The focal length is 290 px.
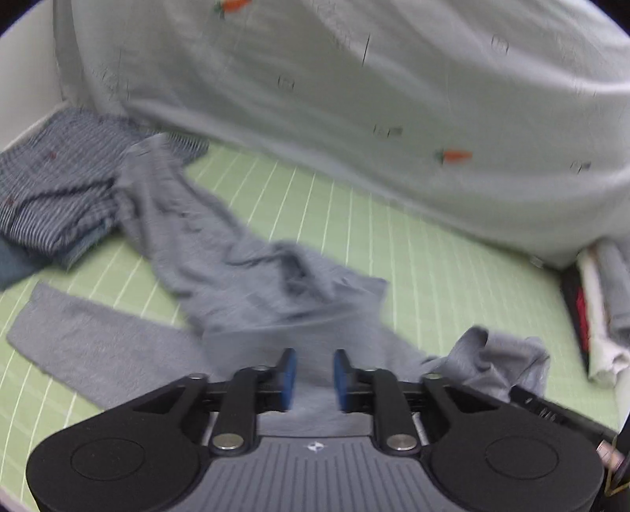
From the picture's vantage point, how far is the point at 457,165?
0.470 meters

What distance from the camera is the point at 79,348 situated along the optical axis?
0.791 feet

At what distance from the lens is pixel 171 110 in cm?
47.6

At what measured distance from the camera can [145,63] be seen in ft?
1.275

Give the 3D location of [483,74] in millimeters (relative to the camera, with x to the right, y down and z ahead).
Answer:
(258, -325, 312)

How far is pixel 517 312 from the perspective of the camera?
19.67 inches

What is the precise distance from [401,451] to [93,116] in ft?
1.977

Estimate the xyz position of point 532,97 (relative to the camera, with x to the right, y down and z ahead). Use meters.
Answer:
(0.353, -0.307, 0.308)

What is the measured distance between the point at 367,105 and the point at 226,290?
1.224 feet

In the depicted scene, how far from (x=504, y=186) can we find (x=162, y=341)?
622mm

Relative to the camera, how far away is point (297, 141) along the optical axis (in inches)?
20.26

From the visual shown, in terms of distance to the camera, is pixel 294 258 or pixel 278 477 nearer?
pixel 278 477

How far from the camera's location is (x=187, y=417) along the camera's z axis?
0.068 meters

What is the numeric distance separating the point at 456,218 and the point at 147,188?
572 millimetres

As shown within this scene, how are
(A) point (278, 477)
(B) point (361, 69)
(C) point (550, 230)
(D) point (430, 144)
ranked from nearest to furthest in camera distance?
(A) point (278, 477) → (B) point (361, 69) → (D) point (430, 144) → (C) point (550, 230)

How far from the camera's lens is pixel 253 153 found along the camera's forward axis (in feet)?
1.757

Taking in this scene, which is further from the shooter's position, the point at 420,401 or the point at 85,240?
the point at 85,240

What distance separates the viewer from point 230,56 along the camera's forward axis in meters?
0.385

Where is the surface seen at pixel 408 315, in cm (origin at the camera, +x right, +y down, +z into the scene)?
(13.2, 4.5, 40.7)

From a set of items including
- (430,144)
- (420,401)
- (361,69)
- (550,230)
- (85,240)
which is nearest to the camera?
(420,401)

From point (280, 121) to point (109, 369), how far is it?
19.15 inches

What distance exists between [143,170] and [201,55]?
0.268 meters

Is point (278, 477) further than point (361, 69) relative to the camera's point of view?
No
